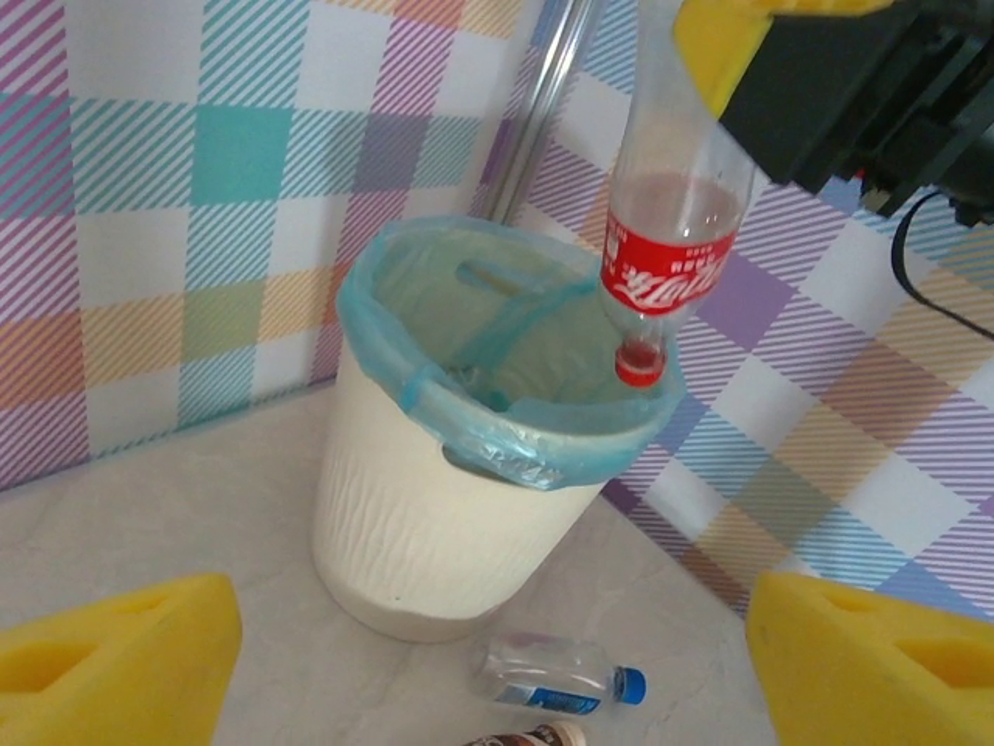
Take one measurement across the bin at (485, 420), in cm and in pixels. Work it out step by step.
Real size ~ 38.3 cm
Edge pixels: (315, 562), (588, 255)
Apparent size = sqrt((588 - 315)**2 + (562 - 255)**2) = 411 px
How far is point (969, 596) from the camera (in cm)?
62.7
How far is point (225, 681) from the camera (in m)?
0.09
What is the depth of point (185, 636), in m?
0.08
